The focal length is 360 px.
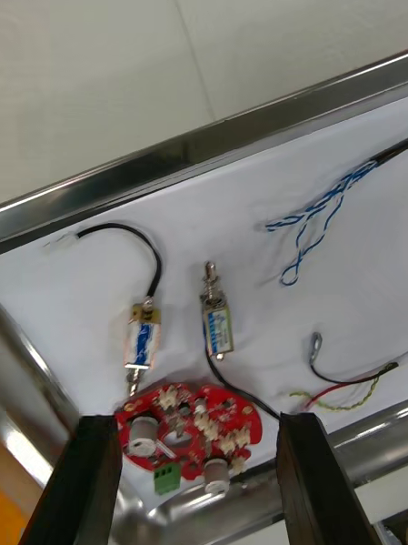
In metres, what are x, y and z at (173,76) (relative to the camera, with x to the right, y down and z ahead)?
(-0.013, -0.084, 0.149)

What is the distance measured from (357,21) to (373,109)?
4.0 cm

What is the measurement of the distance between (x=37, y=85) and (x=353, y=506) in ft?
0.563

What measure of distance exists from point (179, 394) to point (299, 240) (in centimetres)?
10.9

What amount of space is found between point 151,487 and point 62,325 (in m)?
0.143

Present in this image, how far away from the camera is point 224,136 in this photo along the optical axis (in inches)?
5.30

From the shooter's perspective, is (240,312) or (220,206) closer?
(220,206)

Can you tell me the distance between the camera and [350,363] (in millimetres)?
241

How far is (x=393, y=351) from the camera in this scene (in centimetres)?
24.6

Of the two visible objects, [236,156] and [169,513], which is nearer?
[236,156]

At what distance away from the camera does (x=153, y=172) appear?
0.444ft

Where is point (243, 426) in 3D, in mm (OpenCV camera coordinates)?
(24, 95, 224)

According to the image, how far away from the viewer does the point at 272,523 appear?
0.809 feet

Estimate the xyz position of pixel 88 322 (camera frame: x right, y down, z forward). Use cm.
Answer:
(-6.0, 2.6, 18.8)

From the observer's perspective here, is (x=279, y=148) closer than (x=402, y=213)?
Yes

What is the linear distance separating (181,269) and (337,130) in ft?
0.342

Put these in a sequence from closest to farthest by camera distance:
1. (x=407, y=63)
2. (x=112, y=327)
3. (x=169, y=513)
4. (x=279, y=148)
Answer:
(x=407, y=63) < (x=279, y=148) < (x=112, y=327) < (x=169, y=513)

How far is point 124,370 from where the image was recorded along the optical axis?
20.5 centimetres

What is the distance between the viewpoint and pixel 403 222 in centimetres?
20.3

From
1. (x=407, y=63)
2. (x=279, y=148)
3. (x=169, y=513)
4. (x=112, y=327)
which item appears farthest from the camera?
(x=169, y=513)

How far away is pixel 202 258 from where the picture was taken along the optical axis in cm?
18.6

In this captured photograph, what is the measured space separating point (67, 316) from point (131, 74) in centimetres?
11.9

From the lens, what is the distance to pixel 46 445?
0.617ft
